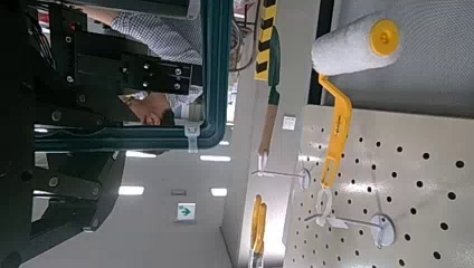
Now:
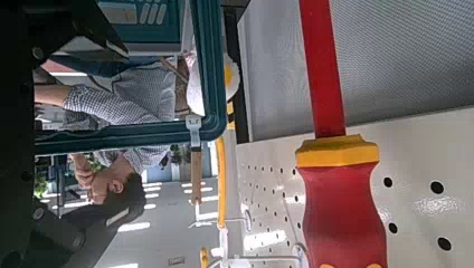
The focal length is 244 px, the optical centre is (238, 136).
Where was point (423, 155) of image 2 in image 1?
out of view
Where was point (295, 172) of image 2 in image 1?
[400, 149]
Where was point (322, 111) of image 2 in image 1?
moved
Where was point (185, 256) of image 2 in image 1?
[186, 189]
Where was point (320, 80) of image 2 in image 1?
moved
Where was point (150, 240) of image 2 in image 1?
[157, 169]
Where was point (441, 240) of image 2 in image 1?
out of view
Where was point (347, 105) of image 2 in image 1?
out of view
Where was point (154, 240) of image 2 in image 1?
[161, 170]
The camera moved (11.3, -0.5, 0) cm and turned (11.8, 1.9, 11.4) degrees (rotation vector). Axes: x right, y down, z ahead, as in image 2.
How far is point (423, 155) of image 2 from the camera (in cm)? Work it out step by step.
Match in image 1: out of view, so can't triangulate
Depth by eye ~ 13.4 cm
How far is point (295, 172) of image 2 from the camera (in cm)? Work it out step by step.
Match in image 1: (400, 149)
Lens distortion: small
Without the rotation = (400, 149) rotated by (-11.8, -1.9, -11.4) degrees = (396, 167)
Parallax in x = 396 - 295 = 101 px
Pixels from centre = 396 - 238 = 158 px
Depth = (focal length * move right - pixels from centre * move ahead) / parallax = (244 * 11.3 - 158 * 0) / 101 = (2757.2 - 0) / 101 = 2757.2 / 101 = 27.3 cm
